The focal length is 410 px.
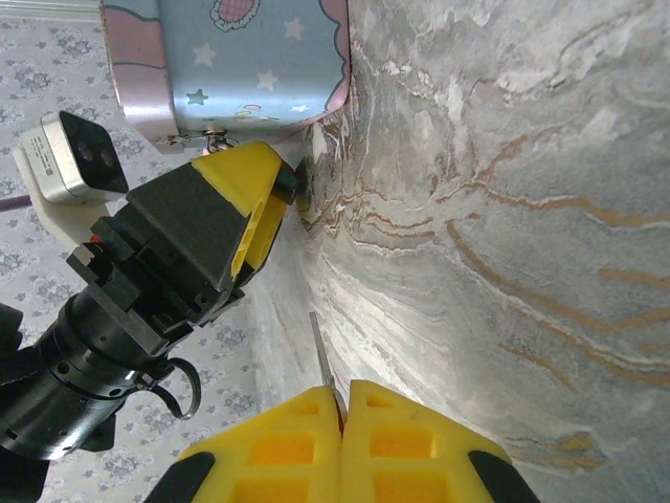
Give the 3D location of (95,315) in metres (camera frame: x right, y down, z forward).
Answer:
(-0.100, 0.027, 0.169)

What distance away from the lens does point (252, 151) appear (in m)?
0.181

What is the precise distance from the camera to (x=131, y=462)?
62.9 centimetres

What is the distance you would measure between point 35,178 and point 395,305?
0.166m

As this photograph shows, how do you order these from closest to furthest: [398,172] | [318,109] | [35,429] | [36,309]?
[398,172] < [318,109] < [35,429] < [36,309]

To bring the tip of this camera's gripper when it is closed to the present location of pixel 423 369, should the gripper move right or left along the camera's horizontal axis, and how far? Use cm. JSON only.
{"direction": "right", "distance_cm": 2.3}

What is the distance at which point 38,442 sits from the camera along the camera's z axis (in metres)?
0.178

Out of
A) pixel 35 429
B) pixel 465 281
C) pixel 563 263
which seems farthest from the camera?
pixel 35 429

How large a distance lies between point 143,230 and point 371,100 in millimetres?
98

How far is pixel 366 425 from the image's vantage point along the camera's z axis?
7.2cm

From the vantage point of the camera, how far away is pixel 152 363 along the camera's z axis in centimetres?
17.8

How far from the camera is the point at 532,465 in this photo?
0.078m

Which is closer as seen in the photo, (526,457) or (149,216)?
(526,457)

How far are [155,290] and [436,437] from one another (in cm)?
13.1

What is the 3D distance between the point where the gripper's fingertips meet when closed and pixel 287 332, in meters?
0.232

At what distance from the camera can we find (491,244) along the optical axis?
0.081m

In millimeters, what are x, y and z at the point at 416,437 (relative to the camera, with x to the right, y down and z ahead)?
(14, 33, 71)

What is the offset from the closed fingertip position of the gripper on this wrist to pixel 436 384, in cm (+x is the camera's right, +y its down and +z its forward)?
(2.6, 0.0, 1.6)

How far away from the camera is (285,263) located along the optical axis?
0.966ft

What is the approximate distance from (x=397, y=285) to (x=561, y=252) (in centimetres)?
6.3

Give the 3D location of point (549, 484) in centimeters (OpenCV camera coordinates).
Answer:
(3.9, 4.3, 7.4)

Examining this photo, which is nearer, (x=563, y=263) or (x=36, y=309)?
(x=563, y=263)

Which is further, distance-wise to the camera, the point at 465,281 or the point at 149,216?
the point at 149,216

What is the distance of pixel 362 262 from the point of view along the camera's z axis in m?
0.149

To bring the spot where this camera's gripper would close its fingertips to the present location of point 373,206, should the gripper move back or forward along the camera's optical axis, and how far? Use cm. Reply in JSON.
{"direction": "forward", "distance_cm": 4.1}

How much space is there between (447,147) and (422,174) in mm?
13
